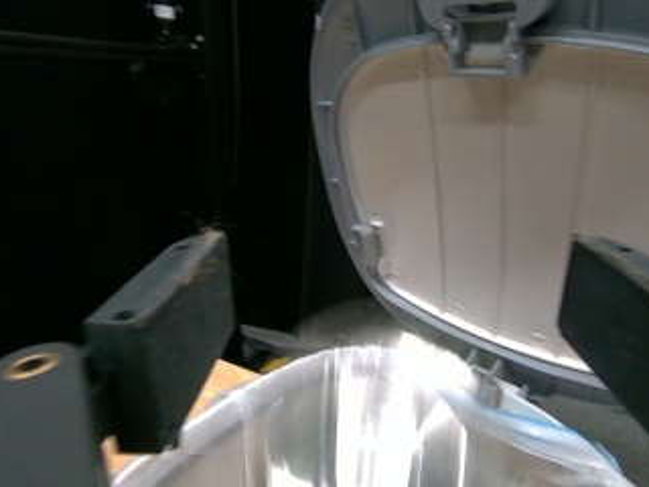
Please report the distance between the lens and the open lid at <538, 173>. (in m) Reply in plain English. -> The open lid at <538, 173> sits 0.174 metres from the camera.
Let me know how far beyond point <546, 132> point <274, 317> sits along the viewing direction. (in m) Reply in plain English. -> The difference in camera distance, point <274, 317> minus point <546, 132>, is 1.581 metres.
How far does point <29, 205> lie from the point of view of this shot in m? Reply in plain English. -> The distance from the camera to point <29, 205> is 1.174 metres.
